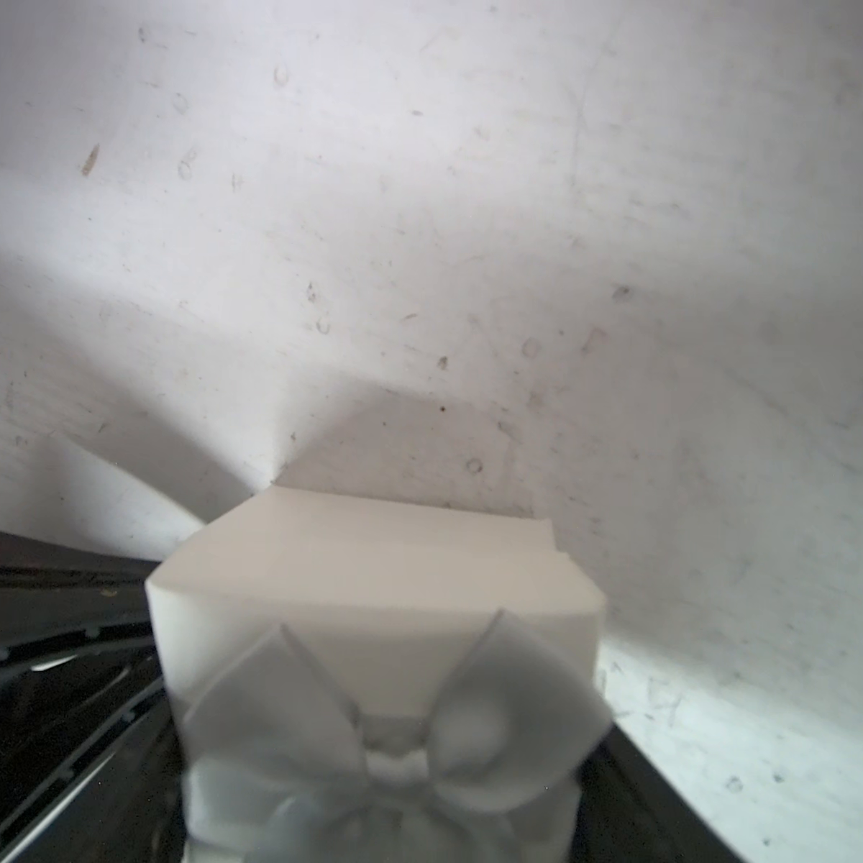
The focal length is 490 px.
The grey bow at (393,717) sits 2 cm from the gripper's fingertips.
